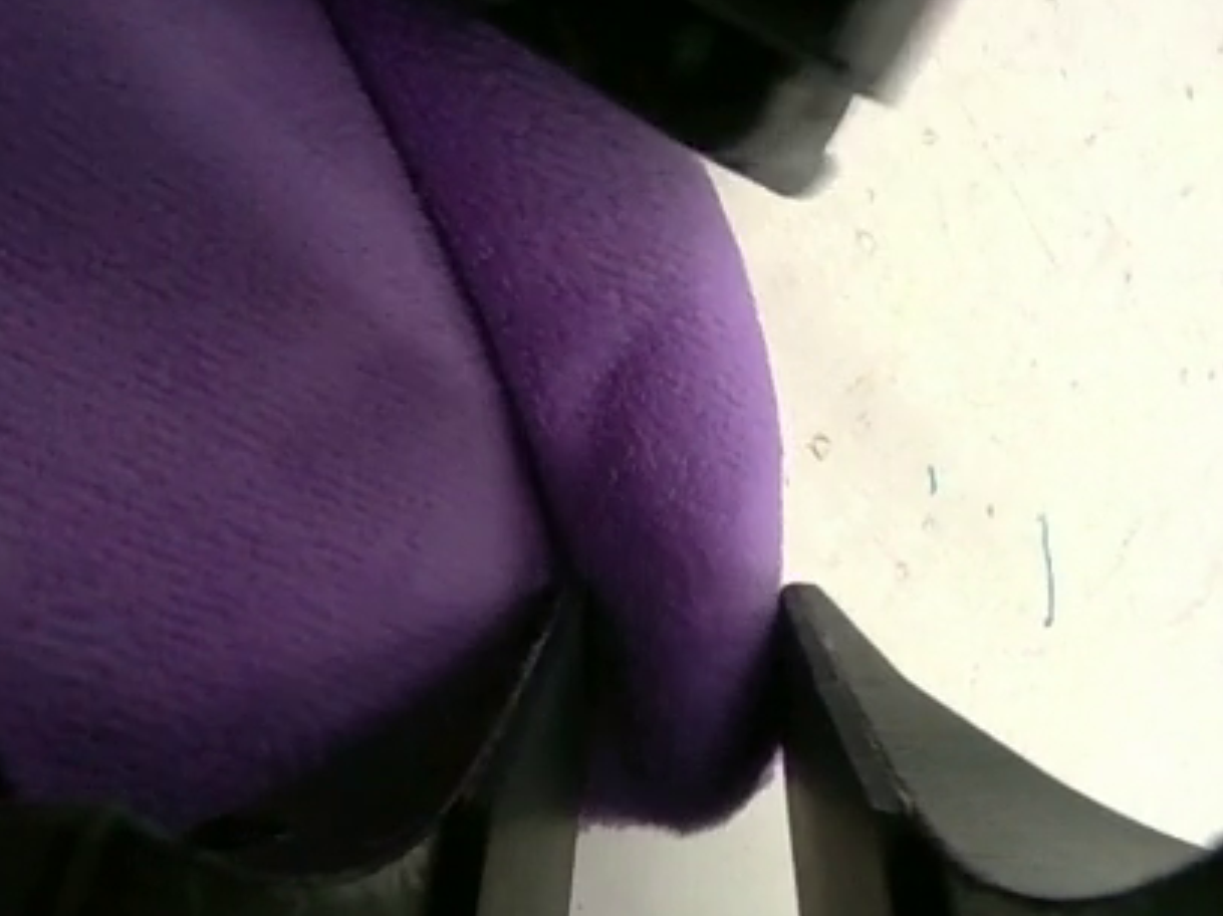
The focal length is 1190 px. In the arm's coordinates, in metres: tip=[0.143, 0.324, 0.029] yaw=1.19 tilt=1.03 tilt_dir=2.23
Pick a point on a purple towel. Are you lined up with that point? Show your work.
Purple towel: pixel (218, 317)
Going straight down, the gripper lands at: (681, 613)
Offset right in the picture ≈ -0.054 m
Offset up in the picture ≈ 0.035 m
Picture right, in the arm's axes = (cos(yaw), sin(yaw)) = (cos(1.19), sin(1.19)) = (0.372, 0.928)
Picture up, in the arm's axes = (-sin(yaw), cos(yaw)) = (-0.928, 0.372)
Move = offset right · picture right + offset up · picture up = -0.054 · (0.372, 0.928) + 0.035 · (-0.928, 0.372) = (-0.053, -0.037) m
Target = tip + move = (0.143, 0.324) + (-0.053, -0.037) = (0.090, 0.287) m
Length of the move = √((-0.053)² + (-0.037)²) = 0.065 m
Lined up (within 0.02 m)? 0.065 ≥ 0.02, so no
